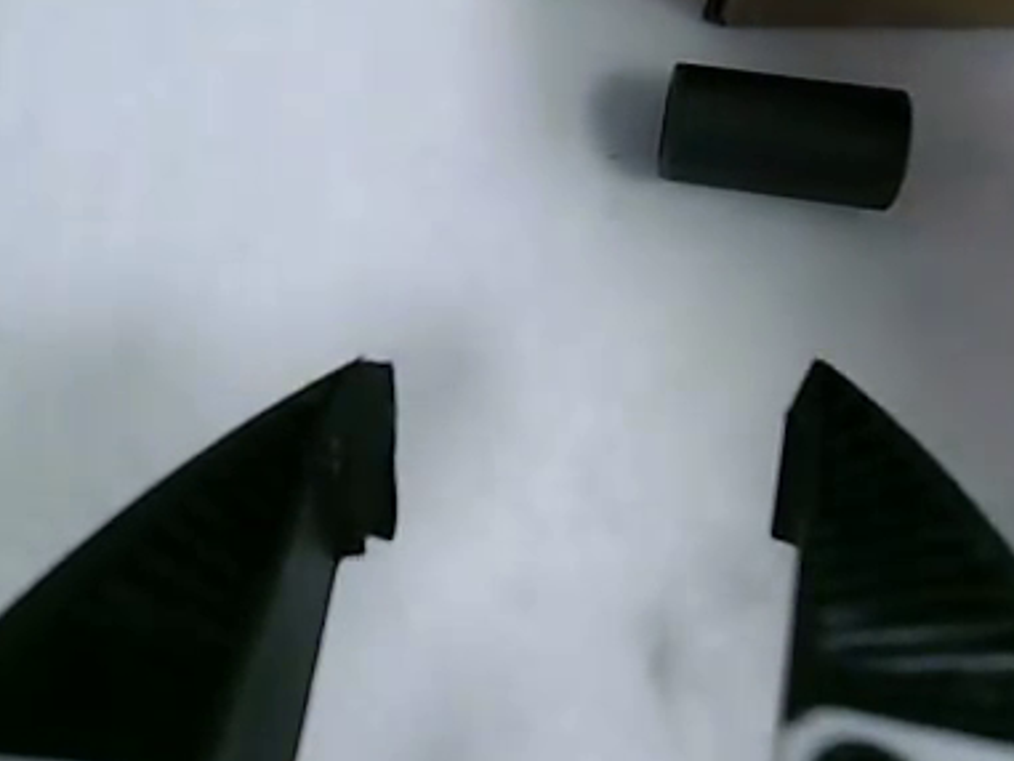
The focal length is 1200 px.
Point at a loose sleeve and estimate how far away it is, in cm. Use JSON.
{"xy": [786, 134], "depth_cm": 17.8}
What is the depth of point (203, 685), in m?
0.086
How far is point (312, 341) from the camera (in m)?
0.182
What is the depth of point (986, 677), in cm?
8.4
